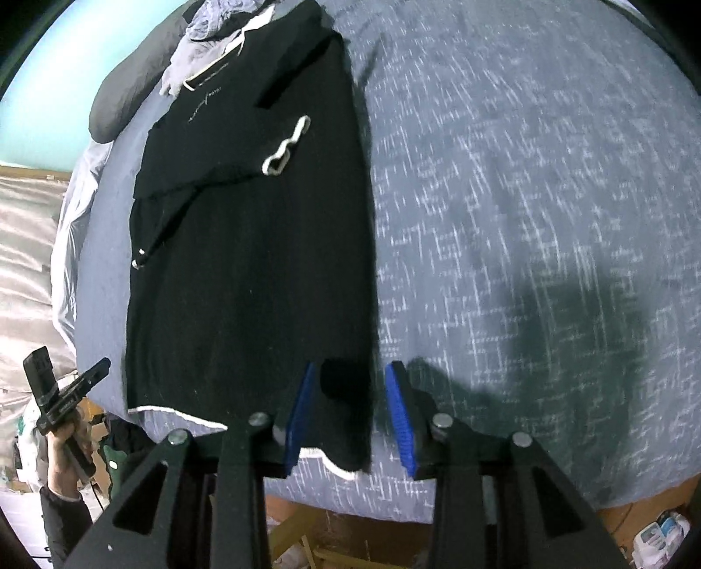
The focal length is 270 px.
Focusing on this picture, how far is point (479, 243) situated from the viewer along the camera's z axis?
0.394 feet

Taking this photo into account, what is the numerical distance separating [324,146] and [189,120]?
0.313m

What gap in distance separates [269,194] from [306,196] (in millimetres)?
41

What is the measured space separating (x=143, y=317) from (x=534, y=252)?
421 mm

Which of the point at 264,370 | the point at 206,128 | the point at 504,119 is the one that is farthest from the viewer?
the point at 206,128

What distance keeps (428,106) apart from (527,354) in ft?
0.556

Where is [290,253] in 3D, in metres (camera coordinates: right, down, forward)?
(-0.039, -0.031, 0.171)

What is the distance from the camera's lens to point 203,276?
224 mm

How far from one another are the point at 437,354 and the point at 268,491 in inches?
6.95

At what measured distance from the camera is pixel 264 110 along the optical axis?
206 millimetres

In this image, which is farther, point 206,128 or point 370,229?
point 206,128

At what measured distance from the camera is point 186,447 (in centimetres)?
6.3

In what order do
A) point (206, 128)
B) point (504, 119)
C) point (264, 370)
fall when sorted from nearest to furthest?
1. point (504, 119)
2. point (264, 370)
3. point (206, 128)

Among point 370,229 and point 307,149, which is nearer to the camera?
point 370,229

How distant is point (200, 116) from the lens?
275 millimetres

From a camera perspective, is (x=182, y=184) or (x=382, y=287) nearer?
(x=382, y=287)

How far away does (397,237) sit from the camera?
148 mm

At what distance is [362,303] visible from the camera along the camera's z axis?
149 millimetres

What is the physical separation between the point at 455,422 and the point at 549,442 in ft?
0.214

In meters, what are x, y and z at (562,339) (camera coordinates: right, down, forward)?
(0.096, 0.017, 0.093)

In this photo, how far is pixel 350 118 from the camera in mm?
169

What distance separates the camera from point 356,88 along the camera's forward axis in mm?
183

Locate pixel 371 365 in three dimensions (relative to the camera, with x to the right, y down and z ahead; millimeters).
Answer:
(12, 35, 145)
